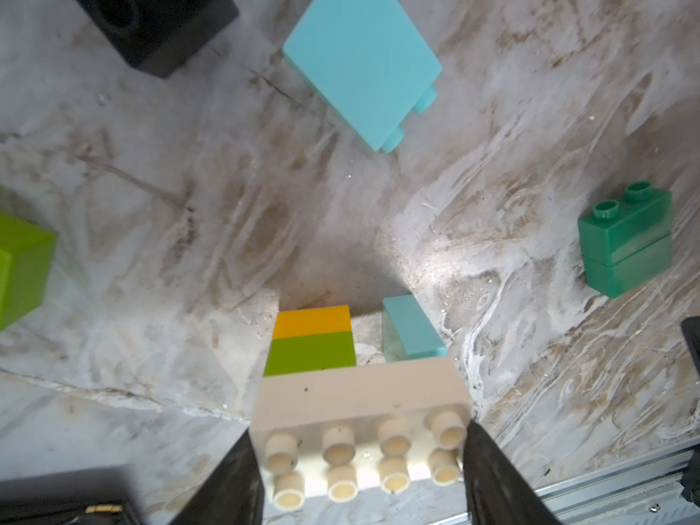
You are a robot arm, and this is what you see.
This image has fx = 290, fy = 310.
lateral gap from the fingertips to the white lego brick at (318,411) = Left: 1.3 cm
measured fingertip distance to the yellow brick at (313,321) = 4.6 cm
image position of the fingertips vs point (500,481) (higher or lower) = Higher
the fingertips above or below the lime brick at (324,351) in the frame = Below
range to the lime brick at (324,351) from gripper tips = 3.0 cm
